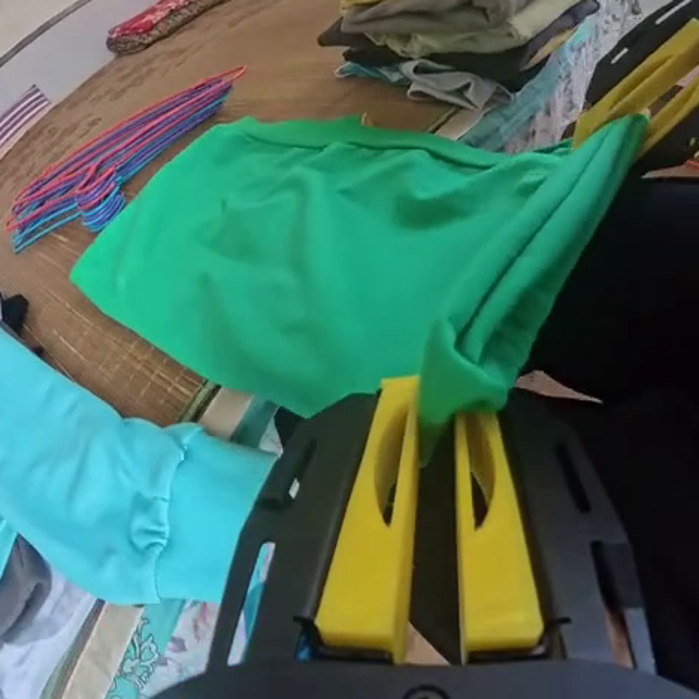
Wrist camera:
camera depth of the point at (194, 572) (mm): 250
estimated 3D distance, the point at (244, 450) to the point at (166, 408) (mm): 98
farther one between the point at (166, 408) and the point at (484, 127): point at (484, 127)
dist the point at (484, 127) to the point at (581, 317) (mm): 309
